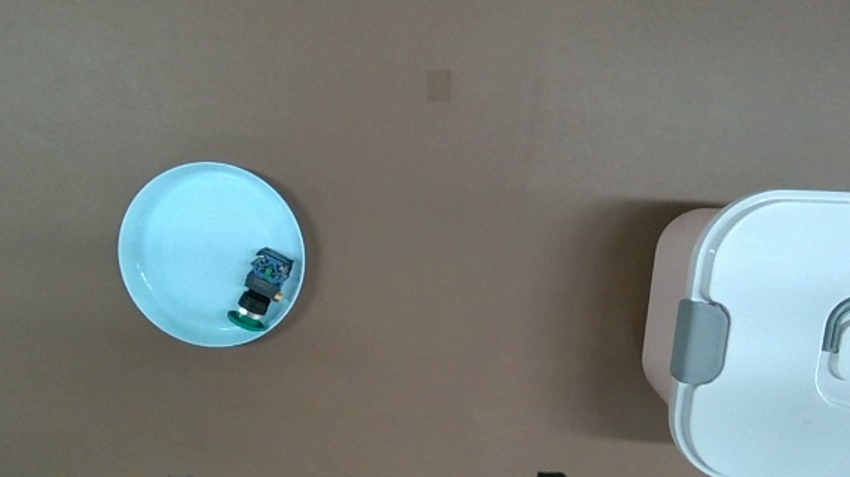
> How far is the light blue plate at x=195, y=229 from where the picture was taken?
0.579 m
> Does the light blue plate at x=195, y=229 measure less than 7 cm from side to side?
No
